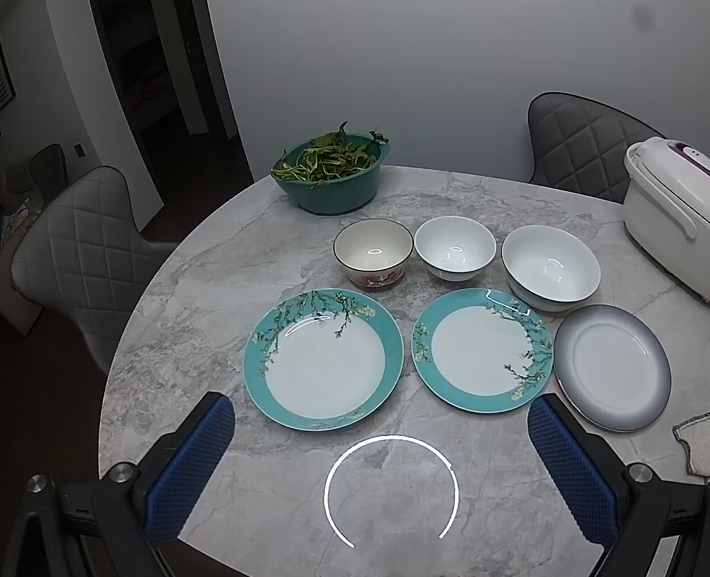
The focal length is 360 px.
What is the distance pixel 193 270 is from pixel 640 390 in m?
0.770

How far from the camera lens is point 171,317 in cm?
55.9

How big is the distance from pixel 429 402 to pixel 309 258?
321 millimetres

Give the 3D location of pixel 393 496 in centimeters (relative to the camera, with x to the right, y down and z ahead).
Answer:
(3.9, 23.1, 34.6)

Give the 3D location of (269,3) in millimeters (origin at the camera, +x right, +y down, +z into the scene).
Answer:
(-298, -923, 860)

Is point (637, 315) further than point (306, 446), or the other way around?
point (637, 315)

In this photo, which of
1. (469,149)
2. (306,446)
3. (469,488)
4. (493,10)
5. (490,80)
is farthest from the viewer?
(469,149)

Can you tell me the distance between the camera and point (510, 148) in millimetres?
986

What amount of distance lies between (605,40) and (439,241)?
32.17 inches

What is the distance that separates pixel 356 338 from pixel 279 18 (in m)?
1.064

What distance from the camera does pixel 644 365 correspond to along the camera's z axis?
387 mm

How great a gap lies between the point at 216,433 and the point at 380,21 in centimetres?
111.2

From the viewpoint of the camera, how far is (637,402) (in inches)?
14.01

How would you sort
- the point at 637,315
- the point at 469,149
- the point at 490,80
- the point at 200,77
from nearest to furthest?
the point at 637,315
the point at 490,80
the point at 469,149
the point at 200,77

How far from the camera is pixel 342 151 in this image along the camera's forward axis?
0.644 m

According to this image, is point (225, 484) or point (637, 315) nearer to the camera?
point (225, 484)

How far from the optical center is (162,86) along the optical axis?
9.659ft

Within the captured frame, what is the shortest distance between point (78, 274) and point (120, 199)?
10.23 inches

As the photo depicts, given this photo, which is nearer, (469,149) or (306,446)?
(306,446)

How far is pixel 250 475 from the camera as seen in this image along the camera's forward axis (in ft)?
1.238

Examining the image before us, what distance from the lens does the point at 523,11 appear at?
0.660 metres

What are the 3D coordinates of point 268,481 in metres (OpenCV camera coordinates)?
(-0.106, 0.228, 0.371)

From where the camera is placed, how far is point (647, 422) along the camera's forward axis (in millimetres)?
328
